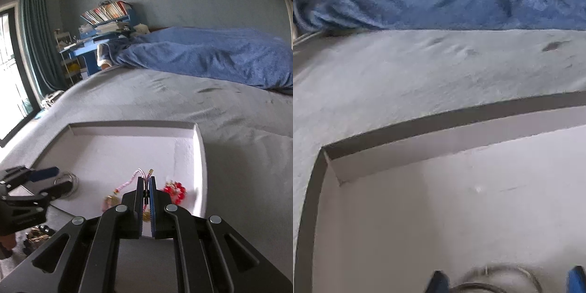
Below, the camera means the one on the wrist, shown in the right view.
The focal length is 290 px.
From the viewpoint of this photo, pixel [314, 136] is 30.2cm away.
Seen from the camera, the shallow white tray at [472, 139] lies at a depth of 23.0cm.
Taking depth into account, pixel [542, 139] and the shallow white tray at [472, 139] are 6.1cm apart.
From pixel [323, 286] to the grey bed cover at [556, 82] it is 34.4cm.
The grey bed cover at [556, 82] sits 35.3cm from the camera.
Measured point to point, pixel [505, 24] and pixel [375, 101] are 56.3cm apart.
